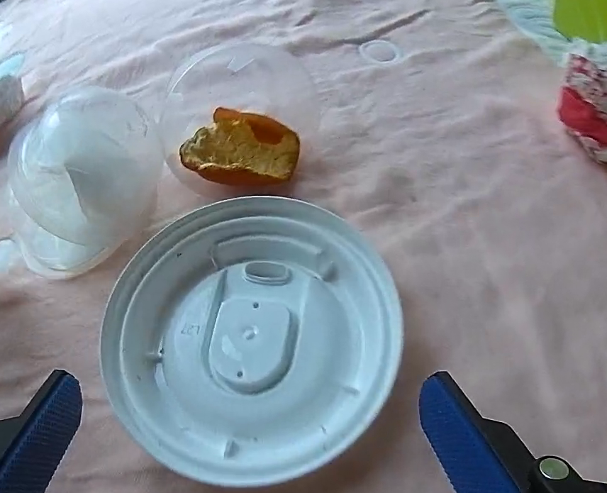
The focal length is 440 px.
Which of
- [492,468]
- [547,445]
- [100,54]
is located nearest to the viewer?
[492,468]

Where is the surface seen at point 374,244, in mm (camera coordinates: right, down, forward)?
(27, -1, 162)

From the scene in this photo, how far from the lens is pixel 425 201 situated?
0.17 metres

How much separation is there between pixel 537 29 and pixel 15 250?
1.135 feet

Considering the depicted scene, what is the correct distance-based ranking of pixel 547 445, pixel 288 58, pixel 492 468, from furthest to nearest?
pixel 288 58, pixel 547 445, pixel 492 468

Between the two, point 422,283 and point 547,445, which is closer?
point 547,445

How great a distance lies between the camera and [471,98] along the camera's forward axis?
20.5cm

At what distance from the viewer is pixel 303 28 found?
0.25 metres

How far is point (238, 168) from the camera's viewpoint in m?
0.17

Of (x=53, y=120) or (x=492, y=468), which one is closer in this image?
(x=492, y=468)

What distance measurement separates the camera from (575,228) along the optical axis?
0.16 meters

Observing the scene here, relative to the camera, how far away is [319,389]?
0.13 m

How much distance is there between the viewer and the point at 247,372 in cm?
13.5

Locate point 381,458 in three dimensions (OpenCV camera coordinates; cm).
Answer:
(2.5, 6.4, 12.1)

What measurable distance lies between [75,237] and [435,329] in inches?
5.24

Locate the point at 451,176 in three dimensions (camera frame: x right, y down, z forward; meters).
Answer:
(0.063, -0.030, 0.177)

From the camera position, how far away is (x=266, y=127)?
171 mm

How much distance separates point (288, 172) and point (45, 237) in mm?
117

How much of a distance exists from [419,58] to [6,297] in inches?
9.71

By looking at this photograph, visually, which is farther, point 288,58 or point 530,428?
point 288,58

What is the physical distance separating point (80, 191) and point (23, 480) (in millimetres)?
102

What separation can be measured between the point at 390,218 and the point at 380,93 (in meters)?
0.08

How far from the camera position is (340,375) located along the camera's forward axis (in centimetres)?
13.6
